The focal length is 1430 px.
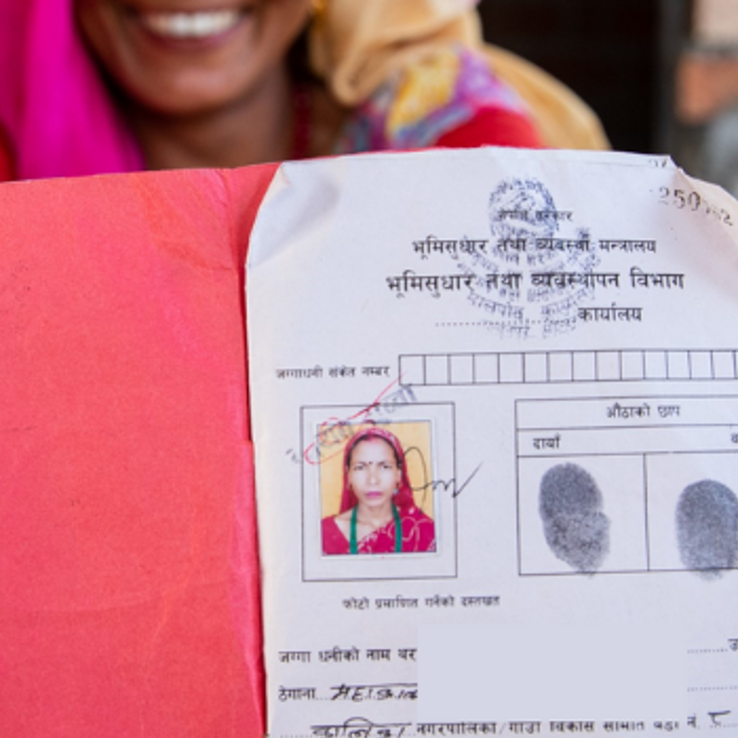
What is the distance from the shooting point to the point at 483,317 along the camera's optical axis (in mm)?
611

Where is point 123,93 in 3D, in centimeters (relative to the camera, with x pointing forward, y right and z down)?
(128, -22, -25)

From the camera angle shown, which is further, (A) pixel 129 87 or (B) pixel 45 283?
(A) pixel 129 87

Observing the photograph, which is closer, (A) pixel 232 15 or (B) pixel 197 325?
(B) pixel 197 325

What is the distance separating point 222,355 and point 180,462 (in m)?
0.05

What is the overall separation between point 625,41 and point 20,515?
3.82 m

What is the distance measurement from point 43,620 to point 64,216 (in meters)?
0.17

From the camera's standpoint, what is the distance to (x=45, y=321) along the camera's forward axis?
60 centimetres

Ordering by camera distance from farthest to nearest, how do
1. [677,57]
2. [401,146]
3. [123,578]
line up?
1. [677,57]
2. [401,146]
3. [123,578]

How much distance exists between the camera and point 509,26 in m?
4.17

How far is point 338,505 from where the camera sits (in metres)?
0.59

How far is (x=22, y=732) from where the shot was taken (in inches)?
23.2

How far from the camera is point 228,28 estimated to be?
3.95 feet

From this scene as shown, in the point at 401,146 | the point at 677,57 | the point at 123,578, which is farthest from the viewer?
the point at 677,57

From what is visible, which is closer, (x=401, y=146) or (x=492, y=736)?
(x=492, y=736)

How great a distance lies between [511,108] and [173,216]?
0.55 m

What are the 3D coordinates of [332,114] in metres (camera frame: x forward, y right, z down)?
(1.32, -0.03, -0.24)

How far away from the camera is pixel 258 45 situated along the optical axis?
4.03 ft

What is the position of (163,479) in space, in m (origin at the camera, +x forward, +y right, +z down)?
(0.60, -0.09, 0.05)

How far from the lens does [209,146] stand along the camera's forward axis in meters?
1.29

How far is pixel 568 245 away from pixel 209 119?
71cm

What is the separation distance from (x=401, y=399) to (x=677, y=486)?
120mm

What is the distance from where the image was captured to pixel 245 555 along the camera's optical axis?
597 millimetres
